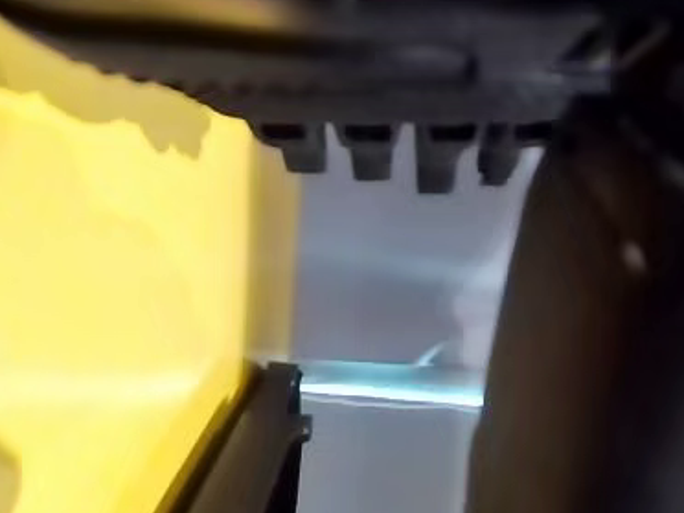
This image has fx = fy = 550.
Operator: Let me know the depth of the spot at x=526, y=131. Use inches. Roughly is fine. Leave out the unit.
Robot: 4
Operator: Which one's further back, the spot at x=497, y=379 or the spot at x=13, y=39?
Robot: spot at x=13, y=39
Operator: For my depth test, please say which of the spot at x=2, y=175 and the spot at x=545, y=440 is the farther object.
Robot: spot at x=2, y=175
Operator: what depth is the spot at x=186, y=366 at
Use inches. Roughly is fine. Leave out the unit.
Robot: 10
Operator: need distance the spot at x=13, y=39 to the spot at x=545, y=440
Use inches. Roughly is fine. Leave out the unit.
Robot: 5
